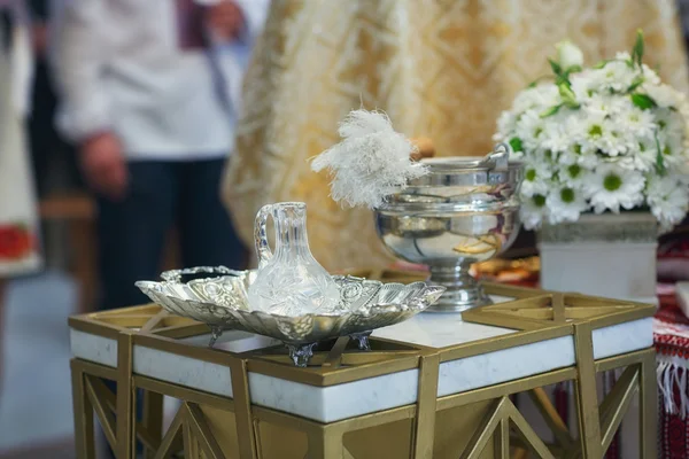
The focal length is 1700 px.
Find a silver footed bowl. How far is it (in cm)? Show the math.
Position in the image: (289, 331)
Endpoints: (140, 289), (432, 303)
Size in the image = √((432 - 140)² + (303 - 289)²) = 292 px
True size ≈ 30.6 cm
Distance = focal length × true size / size in the image = 1700 × 30.6 / 292 = 178.2 cm
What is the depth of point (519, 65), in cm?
257.5
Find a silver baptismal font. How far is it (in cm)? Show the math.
Position in the image: (455, 222)
Endpoints: (428, 310), (503, 145)
Size in the image = √((503 - 428)² + (310 - 145)²) = 181 px
True size ≈ 21.5 cm
Distance = focal length × true size / size in the image = 1700 × 21.5 / 181 = 201.9 cm
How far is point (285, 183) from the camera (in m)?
2.535
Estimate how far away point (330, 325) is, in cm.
171.1
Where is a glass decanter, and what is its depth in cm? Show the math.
Position in the image: (289, 266)
Endpoints: (273, 204), (301, 313)
Size in the image = √((301 - 273)² + (313 - 204)²) = 113 px
True size ≈ 12.1 cm
Distance = focal length × true size / size in the image = 1700 × 12.1 / 113 = 182.0 cm
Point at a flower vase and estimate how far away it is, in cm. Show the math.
Position in the image: (602, 256)
Endpoints: (541, 255), (655, 257)
Size in the image = √((655 - 541)² + (257 - 255)²) = 114 px
True size ≈ 14.7 cm
Distance = focal length × true size / size in the image = 1700 × 14.7 / 114 = 219.2 cm
